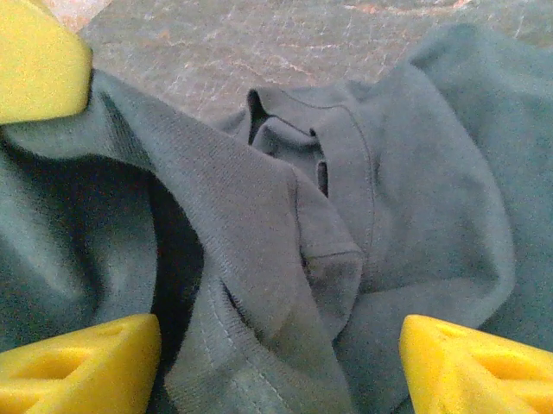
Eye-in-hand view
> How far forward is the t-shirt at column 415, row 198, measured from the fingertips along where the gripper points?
9 centimeters
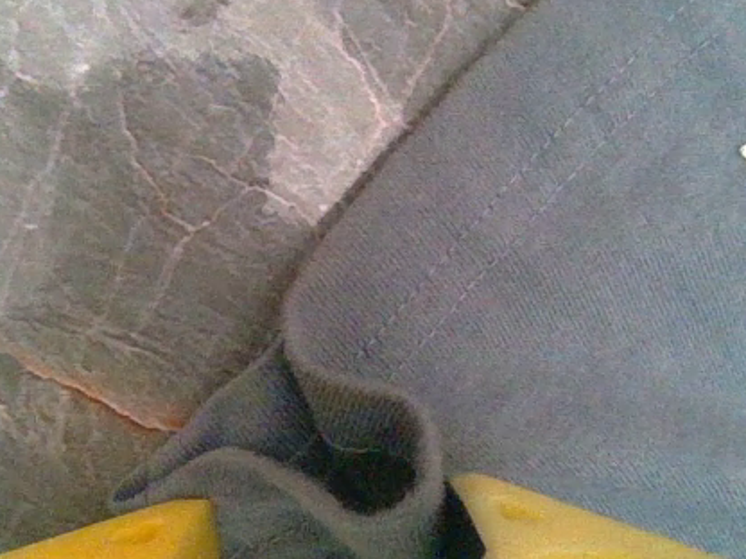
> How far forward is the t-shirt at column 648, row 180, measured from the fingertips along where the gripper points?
3 centimeters
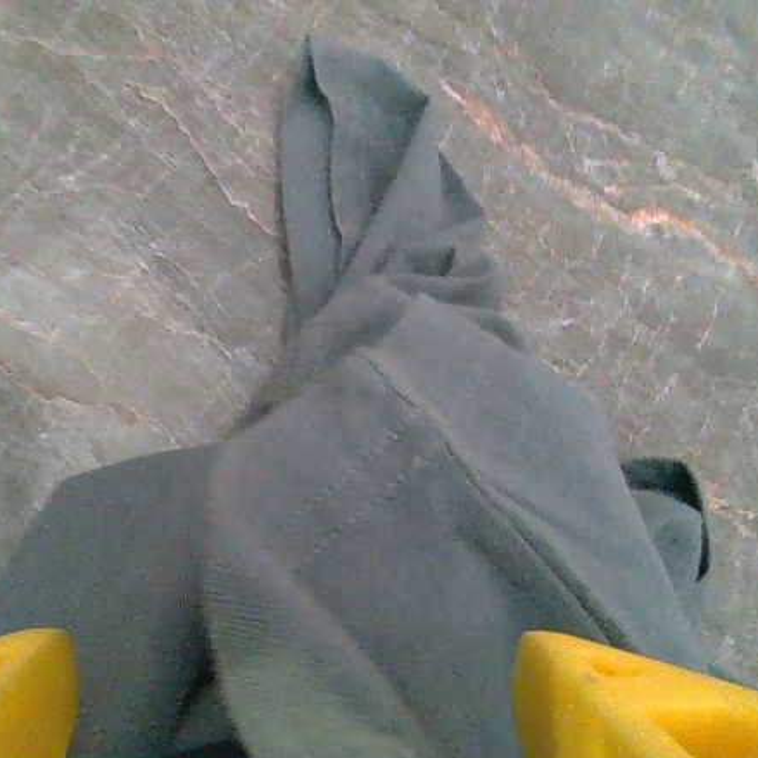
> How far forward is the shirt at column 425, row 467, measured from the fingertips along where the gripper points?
3 centimeters
